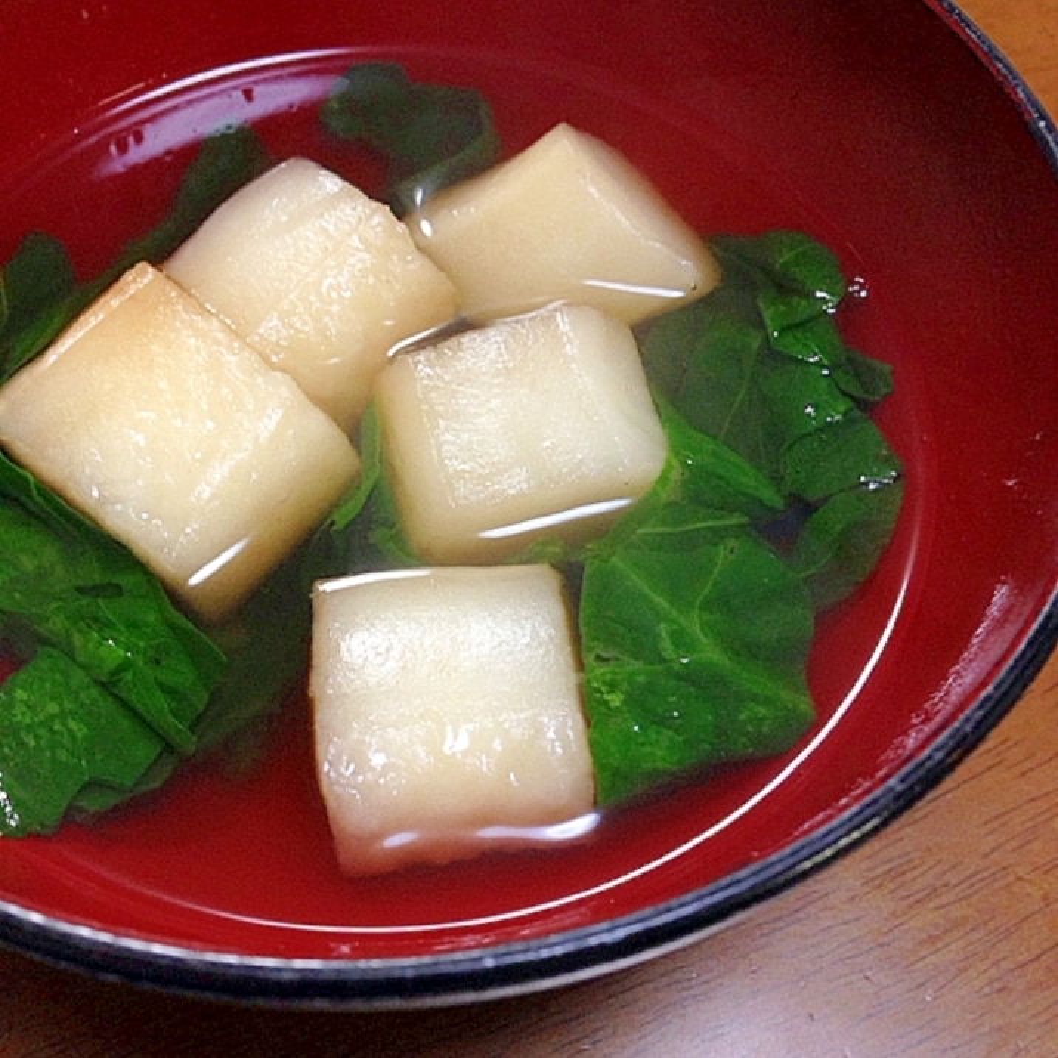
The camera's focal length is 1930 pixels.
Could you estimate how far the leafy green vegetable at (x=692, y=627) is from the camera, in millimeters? ~160 mm
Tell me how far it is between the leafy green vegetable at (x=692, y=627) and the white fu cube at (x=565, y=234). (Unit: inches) ~1.7 in
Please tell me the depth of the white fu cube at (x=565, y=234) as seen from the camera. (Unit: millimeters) ~183 mm
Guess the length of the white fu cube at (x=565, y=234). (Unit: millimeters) ~29 mm
